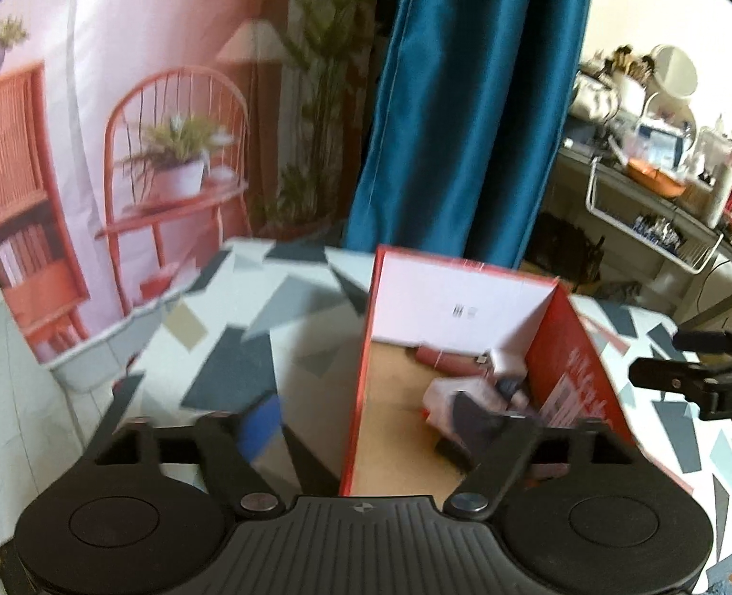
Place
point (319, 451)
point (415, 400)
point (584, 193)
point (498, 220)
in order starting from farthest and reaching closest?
point (584, 193) > point (498, 220) > point (415, 400) > point (319, 451)

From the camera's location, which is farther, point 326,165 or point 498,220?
point 326,165

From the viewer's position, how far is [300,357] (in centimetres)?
41.2

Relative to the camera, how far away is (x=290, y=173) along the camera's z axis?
1092 mm

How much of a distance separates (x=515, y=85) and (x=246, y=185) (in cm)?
79.0

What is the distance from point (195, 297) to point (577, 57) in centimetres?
74.9

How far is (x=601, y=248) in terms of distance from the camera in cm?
112.5

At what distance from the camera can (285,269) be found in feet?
1.834

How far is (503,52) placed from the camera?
0.393 m

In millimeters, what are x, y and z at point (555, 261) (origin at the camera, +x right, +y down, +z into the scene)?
(589, -116, 985)

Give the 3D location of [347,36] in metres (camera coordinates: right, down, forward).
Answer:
(-0.064, -0.896, 0.972)

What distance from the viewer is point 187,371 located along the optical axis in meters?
0.364

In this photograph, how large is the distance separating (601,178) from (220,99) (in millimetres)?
960

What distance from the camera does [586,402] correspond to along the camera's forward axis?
282 millimetres

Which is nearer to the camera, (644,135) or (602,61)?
(644,135)

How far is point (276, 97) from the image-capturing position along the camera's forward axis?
2.964 ft

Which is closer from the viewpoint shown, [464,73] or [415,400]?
[415,400]

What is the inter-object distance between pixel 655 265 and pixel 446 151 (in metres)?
1.090

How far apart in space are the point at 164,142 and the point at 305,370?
2.324 ft

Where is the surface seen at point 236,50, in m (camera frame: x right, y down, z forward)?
(-0.338, -0.652, 0.720)

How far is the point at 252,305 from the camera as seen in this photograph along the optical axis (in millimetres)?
476

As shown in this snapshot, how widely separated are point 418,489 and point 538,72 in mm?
621

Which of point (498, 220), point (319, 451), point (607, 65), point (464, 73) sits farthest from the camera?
point (607, 65)
